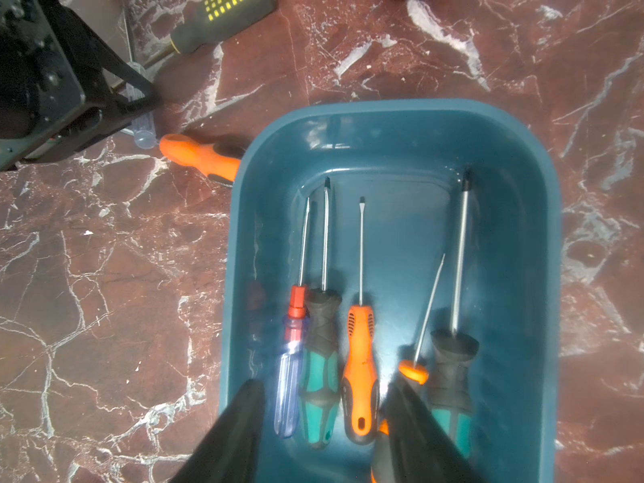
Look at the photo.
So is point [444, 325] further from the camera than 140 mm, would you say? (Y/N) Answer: Y.
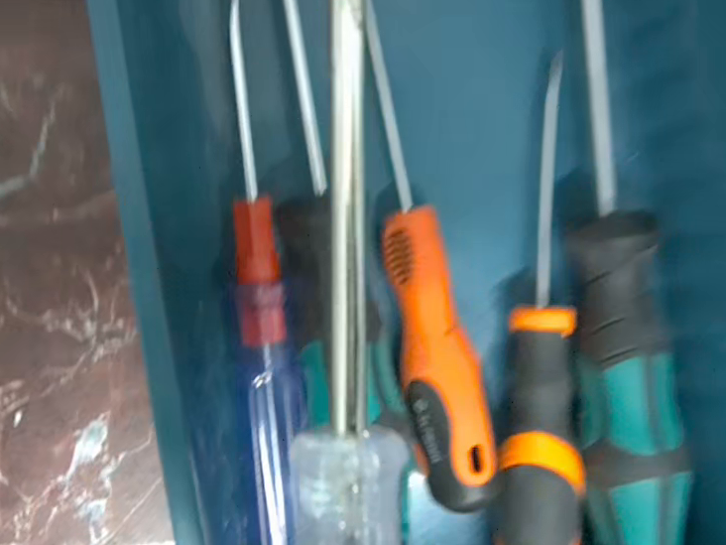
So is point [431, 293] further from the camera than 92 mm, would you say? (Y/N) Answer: Y.
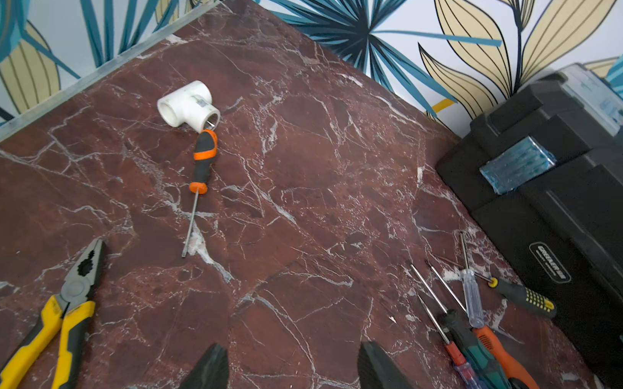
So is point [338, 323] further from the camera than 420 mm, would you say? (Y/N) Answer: N.
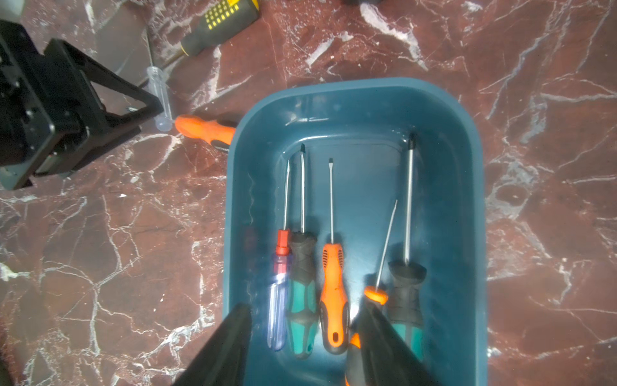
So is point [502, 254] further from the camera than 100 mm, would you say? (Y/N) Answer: Y.
